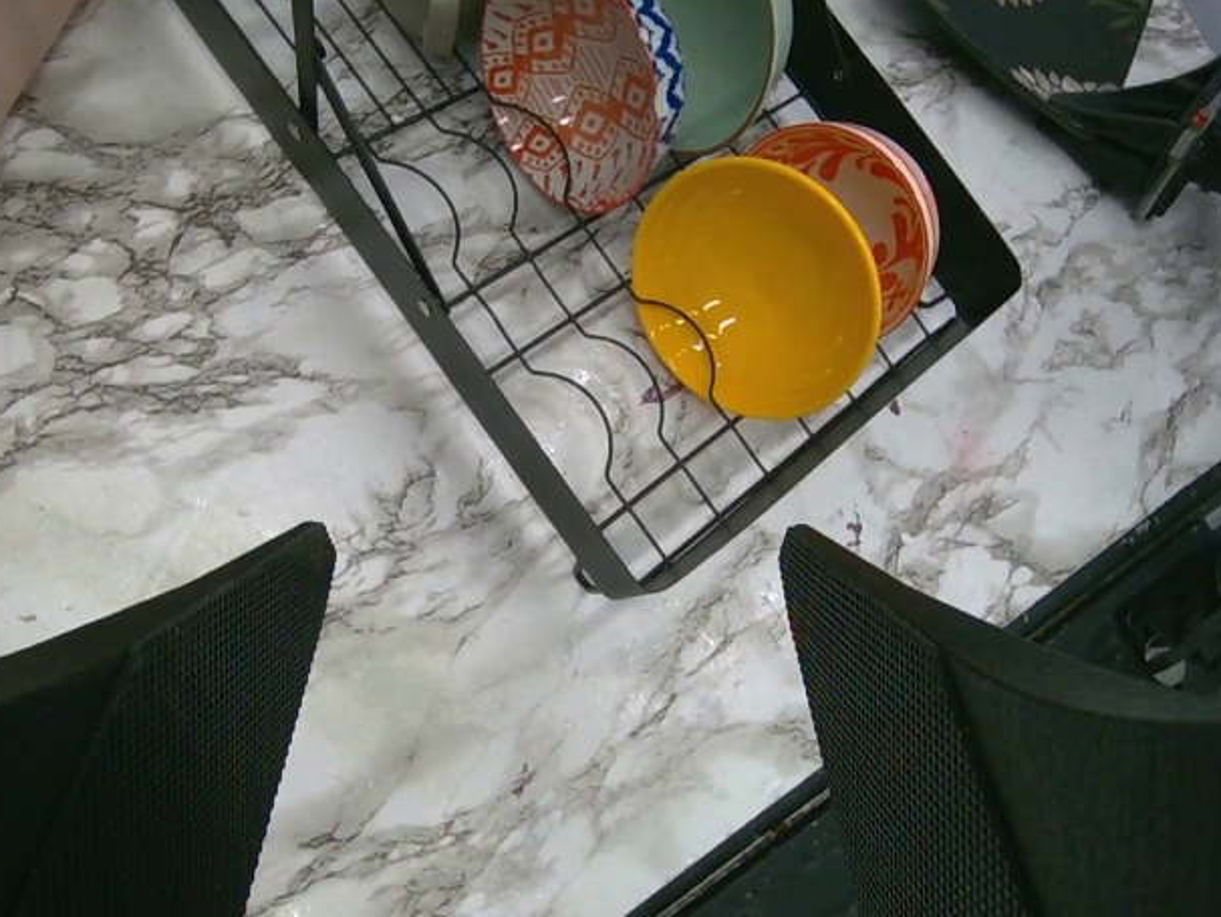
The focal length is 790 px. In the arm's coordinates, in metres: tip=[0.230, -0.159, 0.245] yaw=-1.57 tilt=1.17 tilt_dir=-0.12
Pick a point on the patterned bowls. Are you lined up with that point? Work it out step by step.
Patterned bowls: pixel (569, 81)
Where the gripper would land if it went straight down: (443, 616)
Error right in the picture ≈ 0.047 m
Error up in the picture ≈ 0.265 m
Picture right, in the arm's axes = (cos(yaw), sin(yaw)) = (cos(-1.57), sin(-1.57)) = (0.001, -1.000)
Picture up, in the arm's axes = (-sin(yaw), cos(yaw)) = (1.000, 0.001)
Move = error right × picture right + error up × picture up = 0.047 × (0.001, -1.000) + 0.265 × (1.000, 0.001) = (0.265, -0.047) m
Target = tip + move = (0.230, -0.159) + (0.265, -0.047) = (0.495, -0.206) m
Length of the move = √(0.265² + (-0.047)²) = 0.269 m
Lined up (within 0.02 m)? 0.269 ≥ 0.02, so no
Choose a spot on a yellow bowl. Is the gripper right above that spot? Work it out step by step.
Yellow bowl: pixel (756, 283)
Where the gripper would land if it went straight down: (443, 616)
Error right in the picture ≈ 0.132 m
Error up in the picture ≈ 0.151 m
Picture right, in the arm's axes = (cos(yaw), sin(yaw)) = (cos(-1.57), sin(-1.57)) = (0.001, -1.000)
Picture up, in the arm's axes = (-sin(yaw), cos(yaw)) = (1.000, 0.001)
Move = error right × picture right + error up × picture up = 0.132 × (0.001, -1.000) + 0.151 × (1.000, 0.001) = (0.151, -0.132) m
Target = tip + move = (0.230, -0.159) + (0.151, -0.132) = (0.381, -0.291) m
Length of the move = √(0.151² + (-0.132)²) = 0.201 m
Lined up (within 0.02 m)? 0.201 ≥ 0.02, so no
